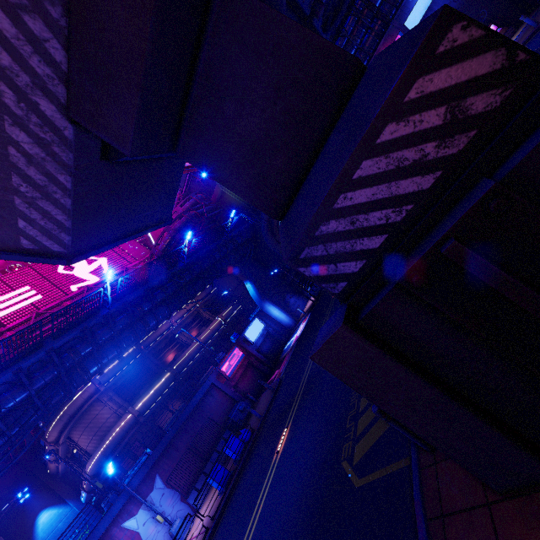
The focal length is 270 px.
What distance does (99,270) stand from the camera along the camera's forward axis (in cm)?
3306

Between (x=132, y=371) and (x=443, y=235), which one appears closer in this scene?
(x=443, y=235)

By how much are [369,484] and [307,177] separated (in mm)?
6104

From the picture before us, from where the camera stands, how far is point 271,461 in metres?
11.5

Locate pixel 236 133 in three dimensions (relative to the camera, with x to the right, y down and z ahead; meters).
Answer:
(-0.43, -1.77, 3.50)

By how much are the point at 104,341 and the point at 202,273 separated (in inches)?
425

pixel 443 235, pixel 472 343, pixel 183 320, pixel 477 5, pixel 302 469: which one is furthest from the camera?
pixel 183 320

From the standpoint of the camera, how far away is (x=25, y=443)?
2852 centimetres

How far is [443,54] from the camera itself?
2.19m

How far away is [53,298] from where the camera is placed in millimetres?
28062

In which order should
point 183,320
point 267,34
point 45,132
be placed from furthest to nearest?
point 183,320
point 45,132
point 267,34

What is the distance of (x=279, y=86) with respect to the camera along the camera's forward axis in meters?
3.09

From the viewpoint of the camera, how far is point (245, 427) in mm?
20891

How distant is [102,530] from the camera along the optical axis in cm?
1514

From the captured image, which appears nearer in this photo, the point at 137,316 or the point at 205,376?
the point at 137,316

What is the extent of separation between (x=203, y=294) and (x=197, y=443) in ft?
70.2

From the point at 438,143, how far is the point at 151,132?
345cm

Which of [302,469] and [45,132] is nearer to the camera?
[45,132]

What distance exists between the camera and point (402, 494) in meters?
4.63

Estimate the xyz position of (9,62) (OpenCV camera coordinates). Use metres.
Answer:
(-3.25, -2.60, 3.37)

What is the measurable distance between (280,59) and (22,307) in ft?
111

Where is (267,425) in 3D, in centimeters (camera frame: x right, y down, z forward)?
(-17, 919, 1594)

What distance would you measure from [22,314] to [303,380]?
27603 mm
